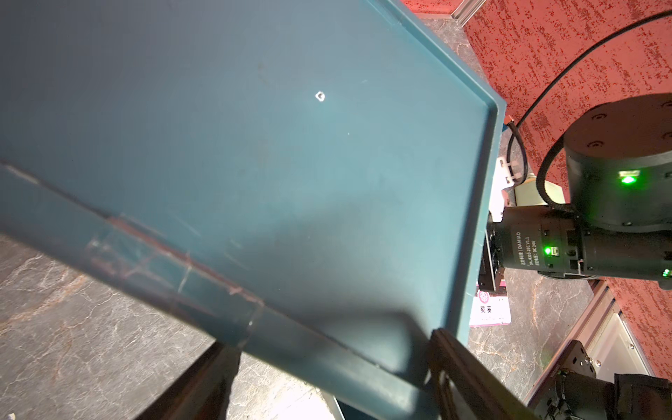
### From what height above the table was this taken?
0.299 m

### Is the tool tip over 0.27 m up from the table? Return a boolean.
false

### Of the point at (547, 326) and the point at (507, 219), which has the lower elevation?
the point at (547, 326)

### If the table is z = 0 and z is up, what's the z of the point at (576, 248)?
0.194 m

